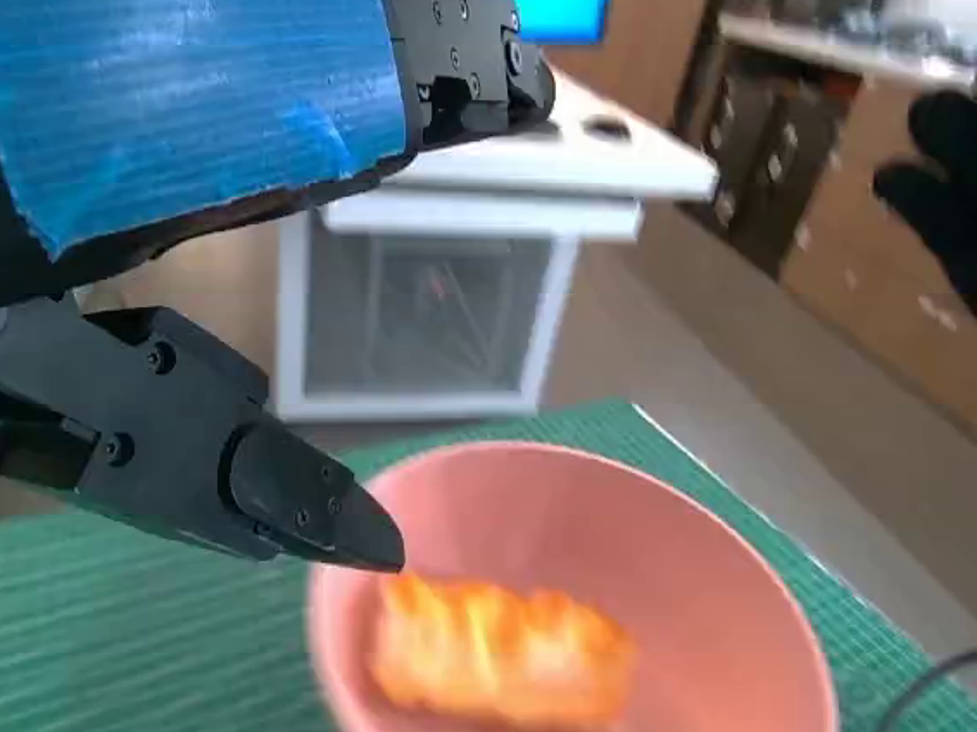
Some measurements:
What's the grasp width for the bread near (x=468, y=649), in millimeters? Maybe 49 mm.
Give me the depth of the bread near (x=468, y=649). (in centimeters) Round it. Approximately 26 cm.
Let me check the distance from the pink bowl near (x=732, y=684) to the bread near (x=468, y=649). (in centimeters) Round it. approx 12 cm
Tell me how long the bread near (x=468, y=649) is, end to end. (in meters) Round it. 0.10 m.
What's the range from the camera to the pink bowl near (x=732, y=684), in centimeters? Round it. It's roughly 28 cm from the lens.
